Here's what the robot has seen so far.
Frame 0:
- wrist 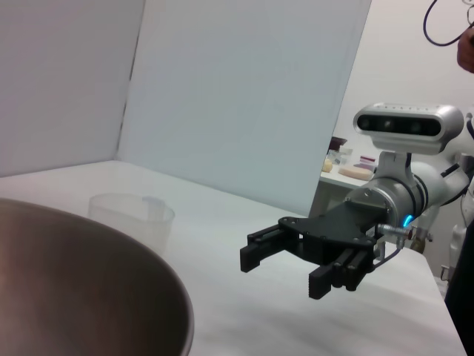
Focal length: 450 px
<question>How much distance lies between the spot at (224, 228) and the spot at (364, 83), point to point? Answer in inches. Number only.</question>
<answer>70.7</answer>
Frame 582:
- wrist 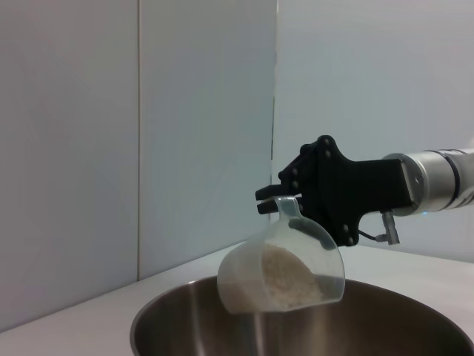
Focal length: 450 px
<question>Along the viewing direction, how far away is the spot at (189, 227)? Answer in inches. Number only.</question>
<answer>28.4</answer>
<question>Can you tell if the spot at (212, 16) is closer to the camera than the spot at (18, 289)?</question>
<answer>No.</answer>
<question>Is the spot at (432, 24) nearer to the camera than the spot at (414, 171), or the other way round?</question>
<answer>spot at (414, 171)</answer>
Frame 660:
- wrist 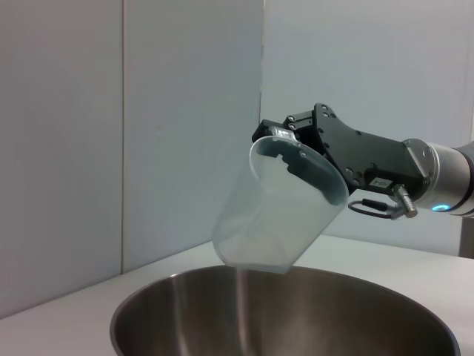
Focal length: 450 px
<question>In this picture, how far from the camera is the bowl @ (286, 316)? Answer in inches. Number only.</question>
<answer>15.3</answer>
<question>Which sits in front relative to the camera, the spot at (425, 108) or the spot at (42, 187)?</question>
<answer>spot at (42, 187)</answer>
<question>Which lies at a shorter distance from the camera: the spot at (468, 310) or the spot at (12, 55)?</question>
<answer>spot at (12, 55)</answer>
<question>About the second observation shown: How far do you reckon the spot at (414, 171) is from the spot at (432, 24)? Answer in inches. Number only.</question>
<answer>18.6</answer>
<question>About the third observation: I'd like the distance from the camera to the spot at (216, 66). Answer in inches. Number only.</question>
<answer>30.4</answer>
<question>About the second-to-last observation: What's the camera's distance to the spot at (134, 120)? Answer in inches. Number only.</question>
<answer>23.7</answer>
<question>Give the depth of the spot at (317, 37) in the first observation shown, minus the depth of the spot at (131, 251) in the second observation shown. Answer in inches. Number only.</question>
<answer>4.9</answer>
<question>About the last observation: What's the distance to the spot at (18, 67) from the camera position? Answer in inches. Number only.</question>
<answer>18.5</answer>
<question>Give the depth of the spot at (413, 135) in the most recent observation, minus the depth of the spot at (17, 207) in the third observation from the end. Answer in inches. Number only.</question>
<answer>19.2</answer>
